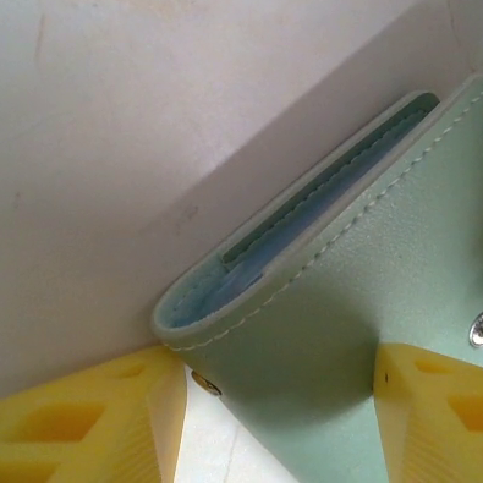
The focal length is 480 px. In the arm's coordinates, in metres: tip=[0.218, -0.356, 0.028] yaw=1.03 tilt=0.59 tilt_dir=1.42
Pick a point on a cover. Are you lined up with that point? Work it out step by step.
Cover: at (394, 263)
Going straight down, the gripper lands at: (280, 367)
Offset right in the image ~ 0.020 m
Offset up in the image ~ 0.020 m
Image right, in the arm's axes = (cos(yaw), sin(yaw)) = (cos(1.03), sin(1.03)) = (0.515, 0.857)
Image up, in the arm's axes = (-sin(yaw), cos(yaw)) = (-0.857, 0.515)
Move = offset right * image right + offset up * image up = 0.020 * (0.515, 0.857) + 0.020 * (-0.857, 0.515) = (-0.007, 0.027) m
Goal = tip + move = (0.218, -0.356) + (-0.007, 0.027) = (0.211, -0.329) m
Length of the move = sqrt((-0.007)**2 + 0.027**2) = 0.028 m
Lined up (within 0.02 m)? 0.028 >= 0.02, so no
